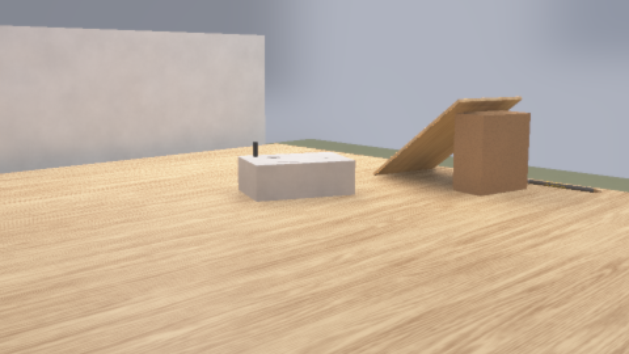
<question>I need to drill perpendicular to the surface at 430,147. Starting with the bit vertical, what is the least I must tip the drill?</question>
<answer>approximately 35°</answer>
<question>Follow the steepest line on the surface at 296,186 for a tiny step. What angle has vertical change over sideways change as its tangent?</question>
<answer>approximately 90°</answer>
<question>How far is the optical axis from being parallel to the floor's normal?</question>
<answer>approximately 80°</answer>
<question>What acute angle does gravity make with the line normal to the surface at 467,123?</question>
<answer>approximately 90°</answer>
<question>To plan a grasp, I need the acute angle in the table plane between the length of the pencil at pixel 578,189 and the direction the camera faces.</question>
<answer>approximately 46°</answer>
